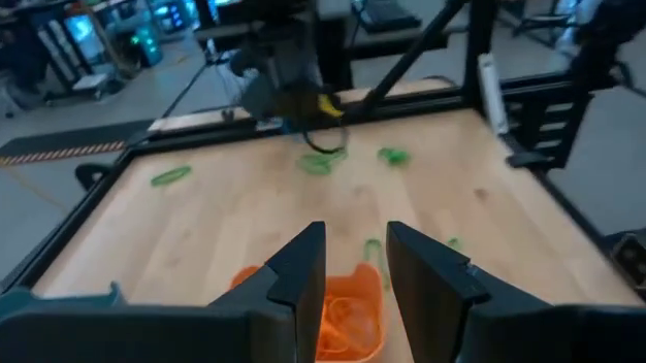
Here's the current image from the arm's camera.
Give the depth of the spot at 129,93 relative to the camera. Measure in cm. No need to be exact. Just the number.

380

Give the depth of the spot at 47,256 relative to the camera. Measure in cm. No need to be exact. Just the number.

49

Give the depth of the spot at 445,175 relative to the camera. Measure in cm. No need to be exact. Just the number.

51

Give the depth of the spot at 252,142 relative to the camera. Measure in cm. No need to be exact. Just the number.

69

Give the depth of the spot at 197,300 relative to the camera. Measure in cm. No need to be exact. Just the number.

40

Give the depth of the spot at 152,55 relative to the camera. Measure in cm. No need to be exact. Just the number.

444

